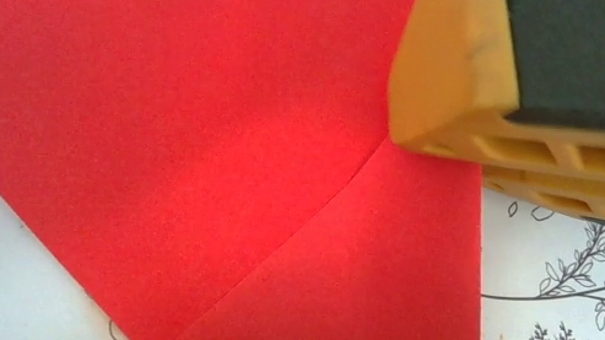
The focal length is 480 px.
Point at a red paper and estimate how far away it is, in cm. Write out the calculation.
Location: (172, 73)
Edges: (14, 207), (477, 207)
Apparent span = 477 - 14 = 463 px
Real span ≈ 9.3 cm
Distance = focal length × real span / apparent span = 480 × 9.3 / 463 = 9.6 cm
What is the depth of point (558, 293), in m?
0.12
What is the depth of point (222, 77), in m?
0.11
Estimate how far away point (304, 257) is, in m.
0.10
